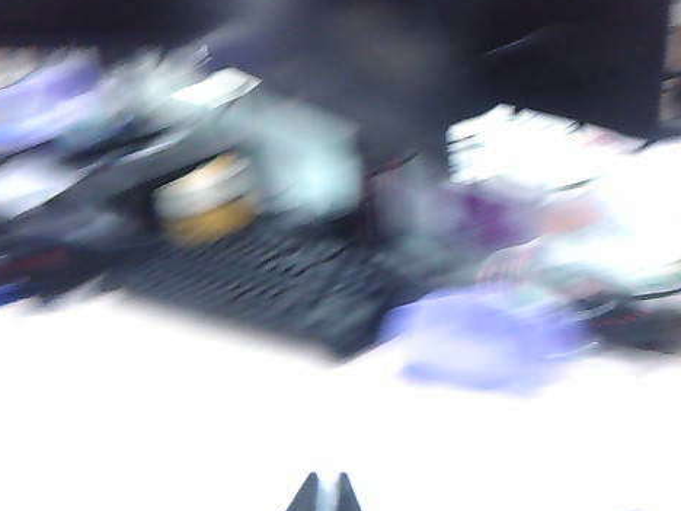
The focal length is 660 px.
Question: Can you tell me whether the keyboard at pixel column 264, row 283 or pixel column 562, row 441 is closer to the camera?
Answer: Pixel column 562, row 441

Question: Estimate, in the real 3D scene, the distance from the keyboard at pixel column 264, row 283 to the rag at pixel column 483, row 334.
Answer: 0.269 metres

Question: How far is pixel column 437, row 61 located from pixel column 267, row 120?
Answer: 0.407 metres

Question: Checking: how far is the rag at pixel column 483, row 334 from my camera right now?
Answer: 0.706 metres

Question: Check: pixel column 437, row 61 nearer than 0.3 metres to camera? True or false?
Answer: False

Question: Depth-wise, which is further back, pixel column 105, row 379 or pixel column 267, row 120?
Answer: Pixel column 267, row 120

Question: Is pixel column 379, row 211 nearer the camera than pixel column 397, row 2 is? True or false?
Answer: False

